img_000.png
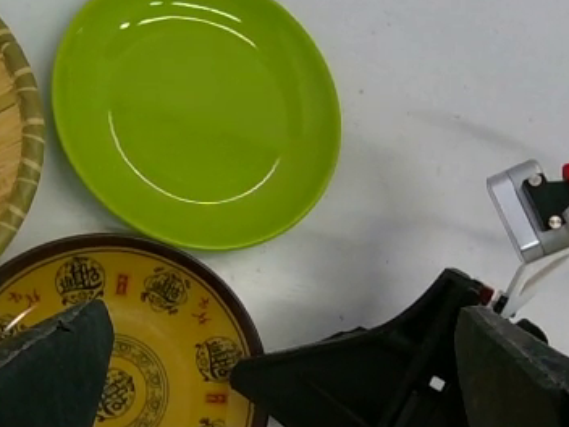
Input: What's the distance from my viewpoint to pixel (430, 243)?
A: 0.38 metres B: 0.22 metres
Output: A
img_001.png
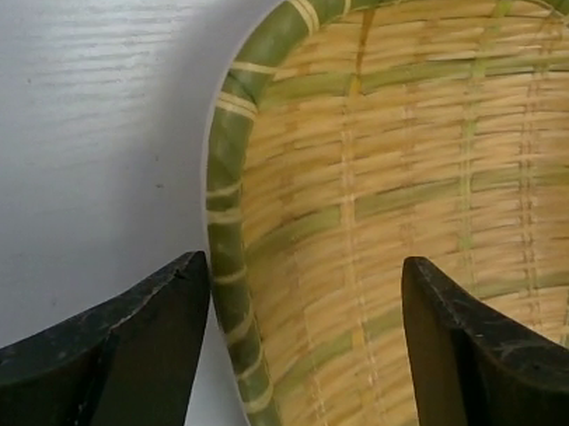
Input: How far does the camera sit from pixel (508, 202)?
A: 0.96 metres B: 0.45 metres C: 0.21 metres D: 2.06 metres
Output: C
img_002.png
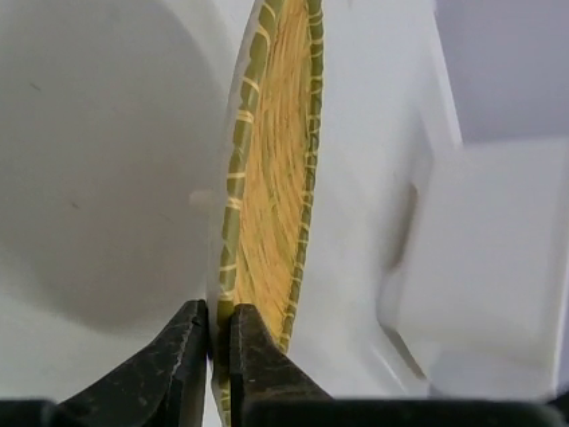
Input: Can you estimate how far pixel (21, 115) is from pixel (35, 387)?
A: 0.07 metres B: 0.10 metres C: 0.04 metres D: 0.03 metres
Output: B
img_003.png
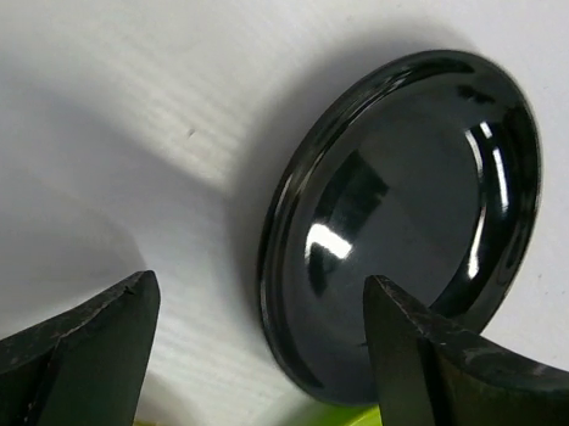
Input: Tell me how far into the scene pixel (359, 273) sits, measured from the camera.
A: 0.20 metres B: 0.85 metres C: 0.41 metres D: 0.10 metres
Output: A
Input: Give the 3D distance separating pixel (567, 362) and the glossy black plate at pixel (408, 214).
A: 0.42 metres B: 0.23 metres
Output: B
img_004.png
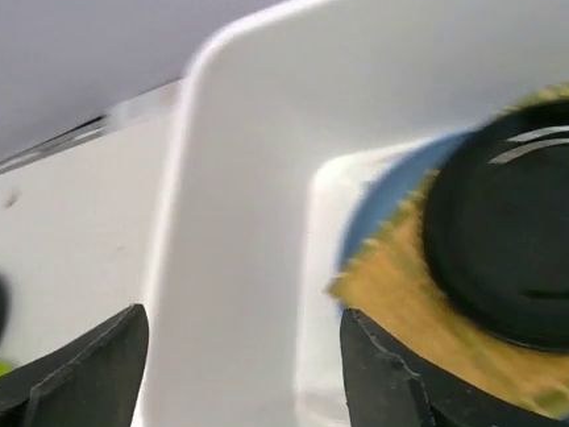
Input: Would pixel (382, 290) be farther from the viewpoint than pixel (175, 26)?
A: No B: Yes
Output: A
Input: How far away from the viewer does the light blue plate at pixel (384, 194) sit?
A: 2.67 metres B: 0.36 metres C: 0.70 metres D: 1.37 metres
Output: B
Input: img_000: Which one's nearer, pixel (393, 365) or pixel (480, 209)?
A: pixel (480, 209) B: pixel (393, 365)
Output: B
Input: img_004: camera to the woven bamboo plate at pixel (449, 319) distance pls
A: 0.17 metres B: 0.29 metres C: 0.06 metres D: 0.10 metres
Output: B
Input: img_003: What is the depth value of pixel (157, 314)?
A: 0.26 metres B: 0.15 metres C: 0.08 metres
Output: B
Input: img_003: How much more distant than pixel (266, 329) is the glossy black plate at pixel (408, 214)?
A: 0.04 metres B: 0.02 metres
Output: A
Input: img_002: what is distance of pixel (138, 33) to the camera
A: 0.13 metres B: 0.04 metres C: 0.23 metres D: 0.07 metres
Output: C
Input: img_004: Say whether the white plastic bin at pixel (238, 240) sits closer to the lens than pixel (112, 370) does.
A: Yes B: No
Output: B
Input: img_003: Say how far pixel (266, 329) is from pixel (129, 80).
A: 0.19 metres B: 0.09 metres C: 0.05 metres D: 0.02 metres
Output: B
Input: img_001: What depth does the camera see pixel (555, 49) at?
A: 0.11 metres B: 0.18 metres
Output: B
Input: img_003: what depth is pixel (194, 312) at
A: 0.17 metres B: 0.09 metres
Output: A
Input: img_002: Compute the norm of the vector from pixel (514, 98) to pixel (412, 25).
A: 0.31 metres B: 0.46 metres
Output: A
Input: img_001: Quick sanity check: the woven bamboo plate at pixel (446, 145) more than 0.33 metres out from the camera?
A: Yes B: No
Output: B
